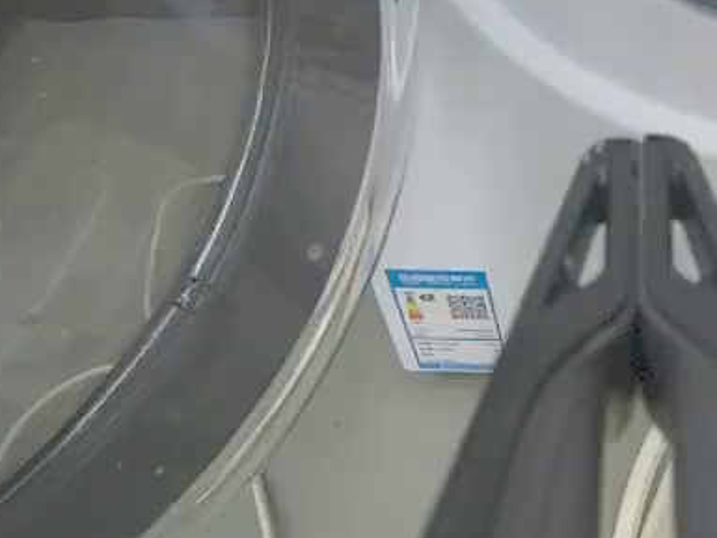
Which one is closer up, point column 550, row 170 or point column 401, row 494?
Point column 550, row 170.

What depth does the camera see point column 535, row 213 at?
About 22.0 inches.

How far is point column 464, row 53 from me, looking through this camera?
About 19.0 inches.

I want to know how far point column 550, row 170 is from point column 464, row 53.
About 3.6 inches.

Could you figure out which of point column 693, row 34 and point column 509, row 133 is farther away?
Point column 509, row 133.

